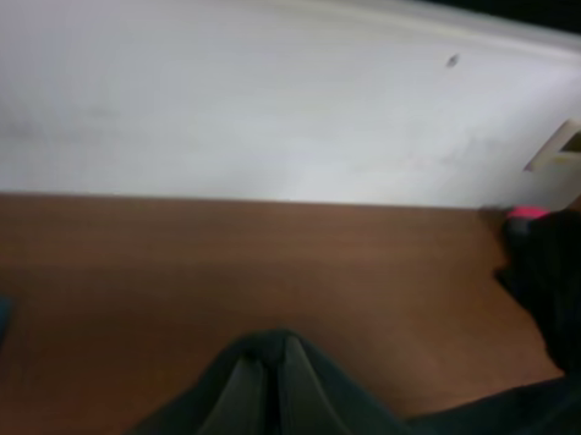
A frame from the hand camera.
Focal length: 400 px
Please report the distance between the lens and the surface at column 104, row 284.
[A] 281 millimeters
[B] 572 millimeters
B
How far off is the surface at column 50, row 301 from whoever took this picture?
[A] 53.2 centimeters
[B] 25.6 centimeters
A
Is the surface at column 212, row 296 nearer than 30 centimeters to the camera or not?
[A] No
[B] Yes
A
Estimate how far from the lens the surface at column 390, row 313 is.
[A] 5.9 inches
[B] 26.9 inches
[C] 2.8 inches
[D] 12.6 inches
B
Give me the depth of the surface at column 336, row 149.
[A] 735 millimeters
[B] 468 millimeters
A
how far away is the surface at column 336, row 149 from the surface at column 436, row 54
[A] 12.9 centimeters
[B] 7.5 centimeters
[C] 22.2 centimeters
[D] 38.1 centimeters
C
